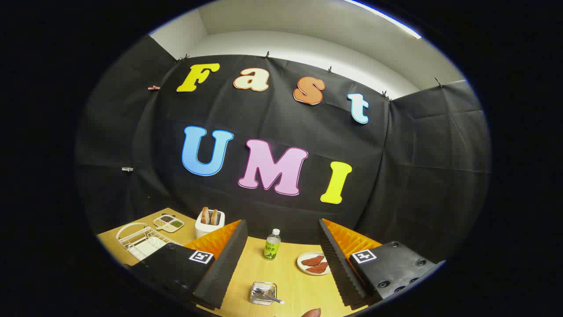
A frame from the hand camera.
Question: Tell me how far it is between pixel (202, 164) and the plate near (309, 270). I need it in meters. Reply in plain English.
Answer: distance from pixel (202, 164) to the plate near (309, 270) is roughly 0.833m

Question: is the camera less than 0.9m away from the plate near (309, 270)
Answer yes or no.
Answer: yes

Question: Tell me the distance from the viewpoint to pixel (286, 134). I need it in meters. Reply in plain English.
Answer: By my estimate, pixel (286, 134) is 0.797m from the camera.

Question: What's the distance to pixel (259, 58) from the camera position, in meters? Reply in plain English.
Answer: In this image, the depth of pixel (259, 58) is roughly 0.771m.

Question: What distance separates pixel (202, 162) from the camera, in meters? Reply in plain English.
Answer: The scene depth at pixel (202, 162) is 0.729m.

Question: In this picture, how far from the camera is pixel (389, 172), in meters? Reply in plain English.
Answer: The photo places pixel (389, 172) at a depth of 0.856m.

